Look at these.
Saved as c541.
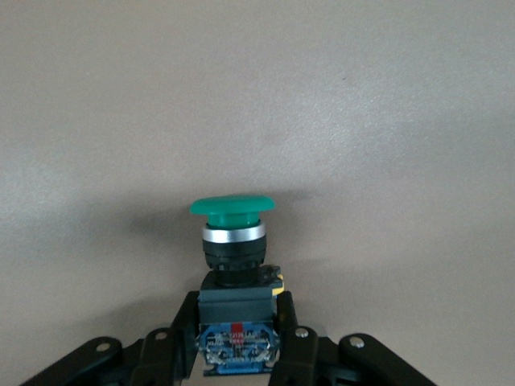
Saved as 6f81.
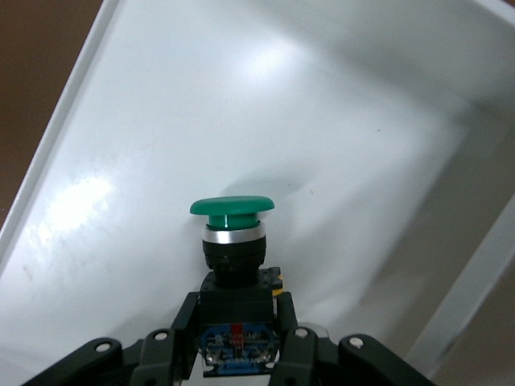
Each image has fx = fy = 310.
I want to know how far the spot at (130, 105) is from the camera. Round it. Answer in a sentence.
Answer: Its depth is about 17 centimeters.
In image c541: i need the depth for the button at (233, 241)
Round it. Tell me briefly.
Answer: Looks like 13 centimeters.
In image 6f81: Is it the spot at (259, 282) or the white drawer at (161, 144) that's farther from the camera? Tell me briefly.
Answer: The white drawer at (161, 144), by depth.
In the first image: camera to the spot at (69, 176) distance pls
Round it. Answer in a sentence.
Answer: Its depth is about 16 centimeters.
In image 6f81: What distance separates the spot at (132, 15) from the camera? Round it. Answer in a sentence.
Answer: I'd say 16 centimeters.
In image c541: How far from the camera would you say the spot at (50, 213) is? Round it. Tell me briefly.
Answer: About 16 centimeters from the camera.
